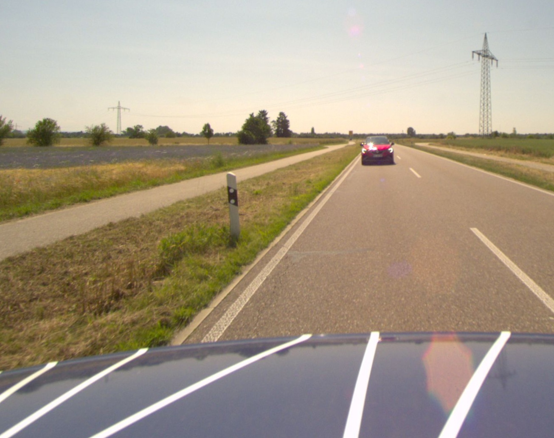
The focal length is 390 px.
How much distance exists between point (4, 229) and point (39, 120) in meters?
73.3

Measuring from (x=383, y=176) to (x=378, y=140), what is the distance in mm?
8721

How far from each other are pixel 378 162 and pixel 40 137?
220ft

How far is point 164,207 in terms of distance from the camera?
11489 millimetres

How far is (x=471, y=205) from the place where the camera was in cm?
829

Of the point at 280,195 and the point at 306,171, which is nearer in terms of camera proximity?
the point at 280,195

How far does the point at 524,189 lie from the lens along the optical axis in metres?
10.1

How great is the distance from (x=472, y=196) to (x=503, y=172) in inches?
234

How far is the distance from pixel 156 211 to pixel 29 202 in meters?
3.52

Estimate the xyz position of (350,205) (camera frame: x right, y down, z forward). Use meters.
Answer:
(1.85, -0.29, 9.39)

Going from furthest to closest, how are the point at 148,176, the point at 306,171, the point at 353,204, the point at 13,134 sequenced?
the point at 13,134 > the point at 306,171 > the point at 148,176 > the point at 353,204

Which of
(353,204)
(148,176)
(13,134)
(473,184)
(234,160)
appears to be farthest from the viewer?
(13,134)

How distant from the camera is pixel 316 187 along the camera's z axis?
12263 millimetres

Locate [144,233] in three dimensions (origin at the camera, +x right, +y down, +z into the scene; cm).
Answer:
(-236, 19, 848)

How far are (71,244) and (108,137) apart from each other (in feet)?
247

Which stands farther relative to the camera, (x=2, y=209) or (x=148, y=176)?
(x=148, y=176)

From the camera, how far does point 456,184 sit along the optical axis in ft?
38.6

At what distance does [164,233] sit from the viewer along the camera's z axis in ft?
27.9

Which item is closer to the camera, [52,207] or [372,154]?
[52,207]

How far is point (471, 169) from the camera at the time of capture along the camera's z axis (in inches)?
635

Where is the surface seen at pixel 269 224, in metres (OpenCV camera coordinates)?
(-0.05, 0.09, 7.84)

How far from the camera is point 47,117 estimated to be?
7354 centimetres

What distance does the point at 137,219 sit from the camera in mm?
9984
